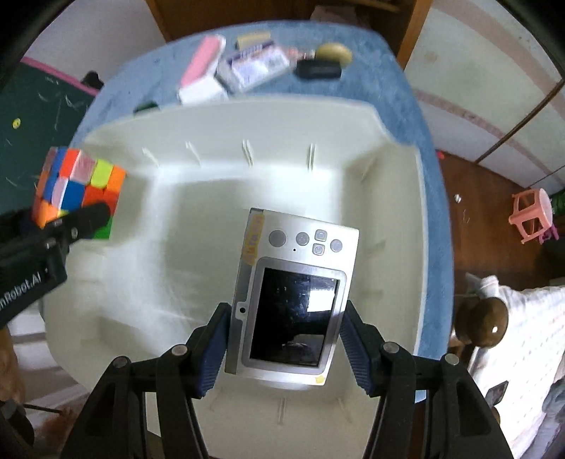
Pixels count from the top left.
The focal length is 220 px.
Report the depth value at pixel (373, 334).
0.084 m, roughly.
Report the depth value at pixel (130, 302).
0.190 m, roughly.
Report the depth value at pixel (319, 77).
0.218 m, roughly.
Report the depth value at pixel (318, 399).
0.167 m, roughly.
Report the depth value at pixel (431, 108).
0.648 m, roughly.
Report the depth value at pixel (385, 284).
0.143 m, roughly.
